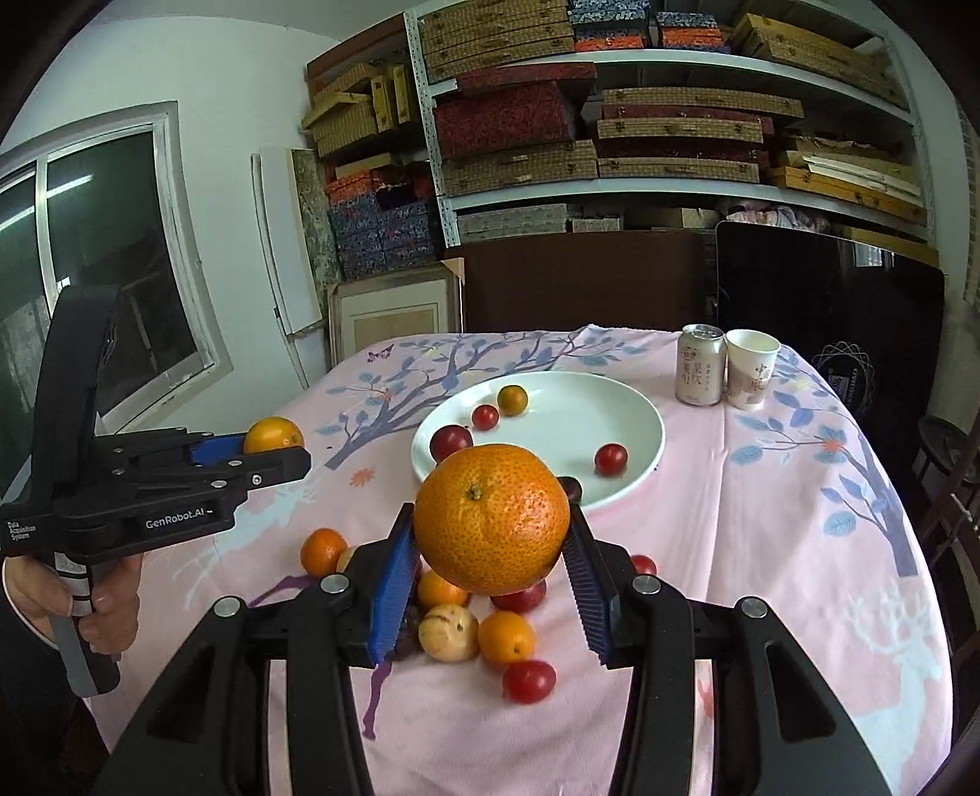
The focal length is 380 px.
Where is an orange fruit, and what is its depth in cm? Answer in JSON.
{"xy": [491, 512], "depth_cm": 9.4}
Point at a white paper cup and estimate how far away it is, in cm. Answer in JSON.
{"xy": [753, 352], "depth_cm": 34.3}
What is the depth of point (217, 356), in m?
1.159
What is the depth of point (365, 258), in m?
1.485
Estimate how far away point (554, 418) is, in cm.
43.7
